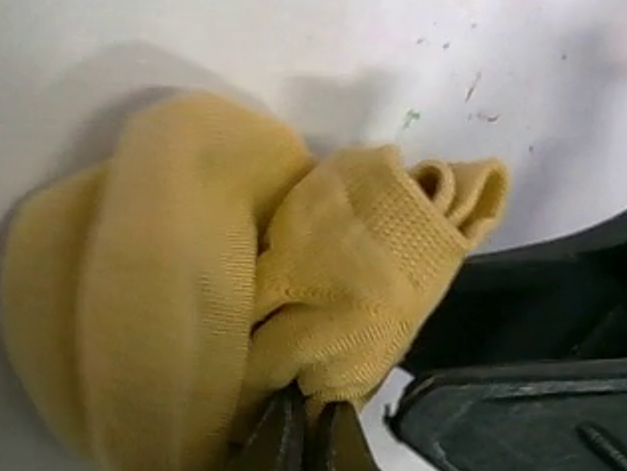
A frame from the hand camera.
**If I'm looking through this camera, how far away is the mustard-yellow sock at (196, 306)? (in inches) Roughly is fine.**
5 inches.

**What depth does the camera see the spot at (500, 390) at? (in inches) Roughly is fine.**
5 inches.

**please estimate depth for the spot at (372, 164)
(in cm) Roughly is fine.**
14 centimetres.

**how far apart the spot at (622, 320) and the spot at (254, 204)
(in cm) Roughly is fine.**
12 centimetres.

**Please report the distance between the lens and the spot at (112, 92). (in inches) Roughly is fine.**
5 inches.

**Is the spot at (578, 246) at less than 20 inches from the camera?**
Yep.

